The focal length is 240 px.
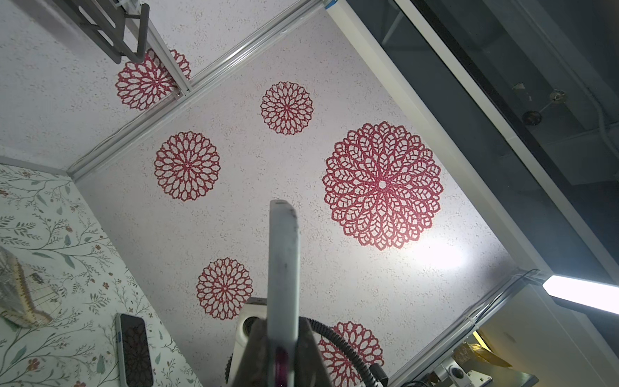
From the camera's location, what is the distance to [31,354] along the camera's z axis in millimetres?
293

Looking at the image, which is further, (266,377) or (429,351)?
(429,351)

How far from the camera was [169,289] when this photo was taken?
0.658m

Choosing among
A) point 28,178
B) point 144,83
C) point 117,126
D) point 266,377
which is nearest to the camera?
point 266,377

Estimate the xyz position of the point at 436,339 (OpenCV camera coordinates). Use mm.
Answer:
(381, 415, 756)

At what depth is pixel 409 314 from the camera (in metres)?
0.756

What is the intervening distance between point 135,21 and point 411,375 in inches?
41.67

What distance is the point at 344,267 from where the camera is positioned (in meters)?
0.740

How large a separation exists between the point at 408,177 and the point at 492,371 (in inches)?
21.65

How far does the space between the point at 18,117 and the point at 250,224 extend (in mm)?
562

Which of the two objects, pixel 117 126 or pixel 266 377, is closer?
pixel 266 377

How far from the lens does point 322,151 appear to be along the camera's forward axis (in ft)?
2.500

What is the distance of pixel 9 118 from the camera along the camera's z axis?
1.379 ft

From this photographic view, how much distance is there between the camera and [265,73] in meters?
0.757

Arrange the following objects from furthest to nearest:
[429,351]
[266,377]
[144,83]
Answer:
[429,351] > [144,83] > [266,377]

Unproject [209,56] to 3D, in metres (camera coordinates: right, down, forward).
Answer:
(-0.296, -0.376, 0.666)

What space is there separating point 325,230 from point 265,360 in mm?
676

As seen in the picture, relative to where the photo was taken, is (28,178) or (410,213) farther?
(410,213)

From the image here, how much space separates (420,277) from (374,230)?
19.5cm

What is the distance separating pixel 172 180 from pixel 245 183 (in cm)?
22.3

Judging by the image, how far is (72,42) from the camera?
1.335 feet

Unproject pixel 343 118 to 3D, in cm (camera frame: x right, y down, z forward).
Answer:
(10.3, -22.7, 78.1)

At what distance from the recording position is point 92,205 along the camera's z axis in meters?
0.646
